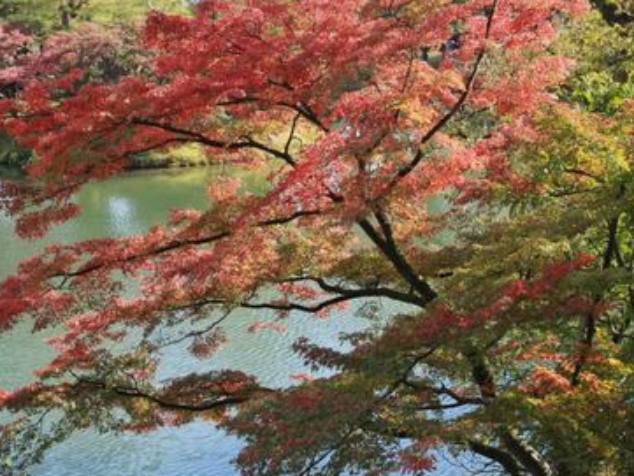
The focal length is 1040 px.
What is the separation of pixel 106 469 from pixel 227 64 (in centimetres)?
383

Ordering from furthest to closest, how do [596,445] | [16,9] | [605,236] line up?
[16,9] > [605,236] > [596,445]

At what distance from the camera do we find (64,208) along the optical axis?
206 inches

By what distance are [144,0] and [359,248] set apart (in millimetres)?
19407

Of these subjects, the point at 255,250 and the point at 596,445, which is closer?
the point at 596,445

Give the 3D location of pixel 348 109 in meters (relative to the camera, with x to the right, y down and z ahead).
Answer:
(0.14, -0.59, 4.76)

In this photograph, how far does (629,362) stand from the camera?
4730 millimetres

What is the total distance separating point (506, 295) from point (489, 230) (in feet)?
3.57

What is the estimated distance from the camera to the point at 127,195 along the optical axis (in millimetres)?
17291

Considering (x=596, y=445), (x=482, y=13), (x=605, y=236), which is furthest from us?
(x=482, y=13)

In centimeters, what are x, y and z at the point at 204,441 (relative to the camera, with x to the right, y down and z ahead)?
(-86, 156, 795)

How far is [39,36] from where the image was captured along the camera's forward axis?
23070 mm

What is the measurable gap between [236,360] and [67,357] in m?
4.14

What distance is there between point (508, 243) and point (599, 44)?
4995mm

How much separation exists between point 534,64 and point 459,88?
0.72 metres

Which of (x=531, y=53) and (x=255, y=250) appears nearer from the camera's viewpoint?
(x=255, y=250)

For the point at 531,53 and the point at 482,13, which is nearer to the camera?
the point at 482,13

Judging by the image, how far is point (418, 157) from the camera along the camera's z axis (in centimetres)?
485

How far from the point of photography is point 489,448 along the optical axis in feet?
16.5

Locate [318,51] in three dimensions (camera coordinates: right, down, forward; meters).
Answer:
(0.01, -0.85, 4.74)

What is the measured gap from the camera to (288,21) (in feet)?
16.1

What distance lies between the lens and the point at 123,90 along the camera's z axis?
4.85 meters

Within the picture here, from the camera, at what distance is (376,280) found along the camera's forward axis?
5.52 metres
